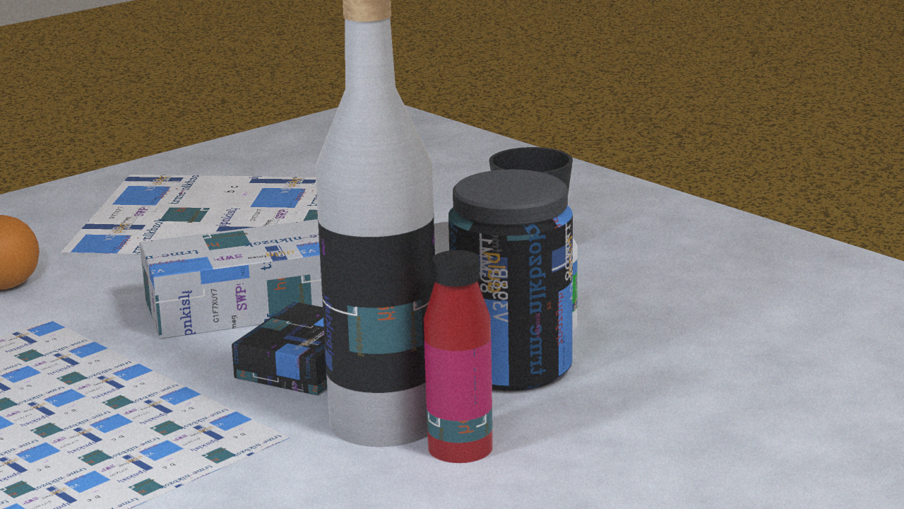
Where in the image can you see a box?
(285, 350)

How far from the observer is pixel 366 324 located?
1121 millimetres

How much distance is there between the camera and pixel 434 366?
1110mm

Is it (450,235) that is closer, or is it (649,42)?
(450,235)

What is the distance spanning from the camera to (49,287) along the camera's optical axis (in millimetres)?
1430

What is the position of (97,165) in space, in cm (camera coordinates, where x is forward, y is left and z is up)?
(458.1, 94.0, 23.7)

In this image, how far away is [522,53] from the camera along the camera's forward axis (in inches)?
218.35

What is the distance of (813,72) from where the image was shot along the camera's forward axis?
5.254 metres

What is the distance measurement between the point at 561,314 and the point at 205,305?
0.288m

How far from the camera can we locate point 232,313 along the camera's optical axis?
133.6 cm

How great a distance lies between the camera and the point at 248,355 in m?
1.244

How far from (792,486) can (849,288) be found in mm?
338

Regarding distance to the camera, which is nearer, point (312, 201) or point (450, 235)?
point (450, 235)

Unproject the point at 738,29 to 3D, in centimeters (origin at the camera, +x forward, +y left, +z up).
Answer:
(576.9, -95.7, 75.2)

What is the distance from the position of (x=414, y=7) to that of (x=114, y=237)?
4724 mm

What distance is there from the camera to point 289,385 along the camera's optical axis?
1236mm

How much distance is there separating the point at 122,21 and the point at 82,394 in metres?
5.011

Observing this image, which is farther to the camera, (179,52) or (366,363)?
(179,52)
